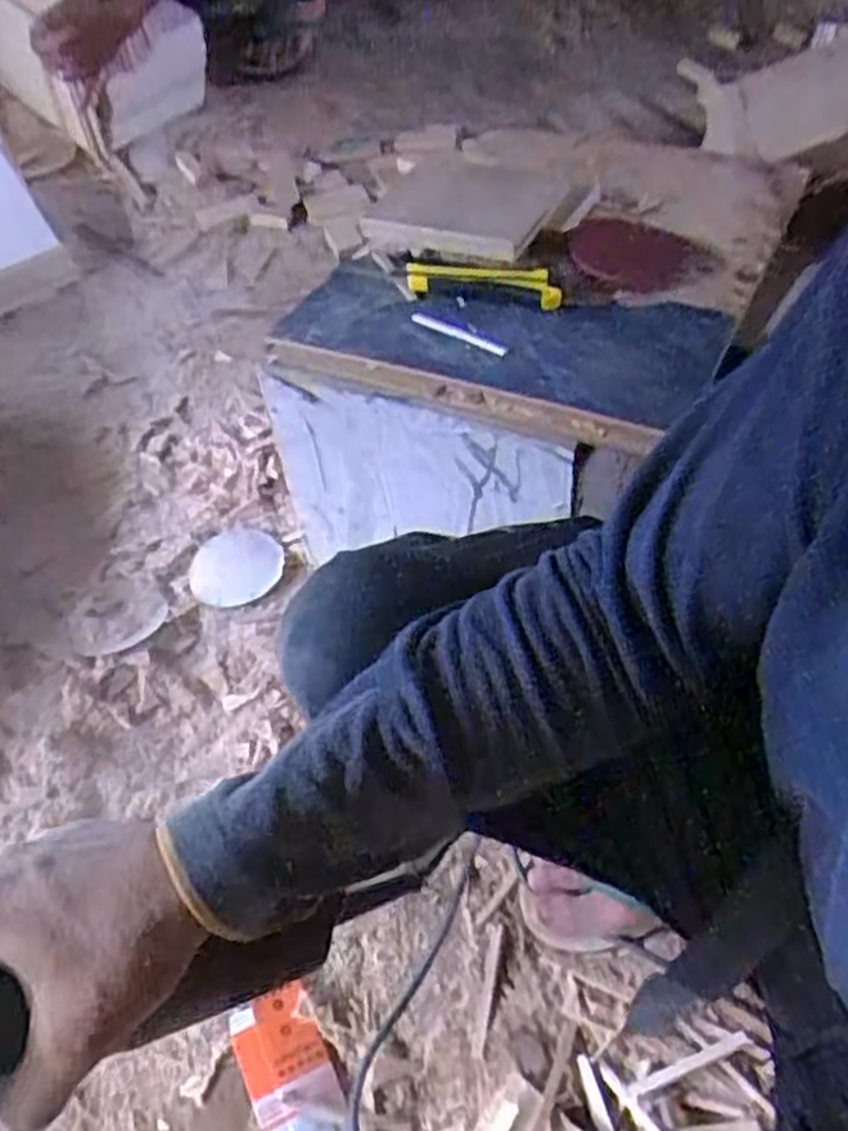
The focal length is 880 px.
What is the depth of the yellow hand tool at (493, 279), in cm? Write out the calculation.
Opposite edges: (406, 284), (562, 289)
True span across the view ≈ 12.9 cm
Span in pixels = √((562 − 406)² + (289 − 284)²) = 156 px
Distance from the camera = focal length × true span ÷ span in pixels = 880 × 12.9 ÷ 156 = 72.8 cm
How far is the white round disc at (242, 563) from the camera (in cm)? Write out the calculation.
Opposite edges: (188, 569), (283, 569)
True span across the view ≈ 9.7 cm
Span in pixels = 283 − 188 = 95 px
Distance from the camera = focal length × true span ÷ span in pixels = 880 × 9.7 ÷ 95 = 89.9 cm
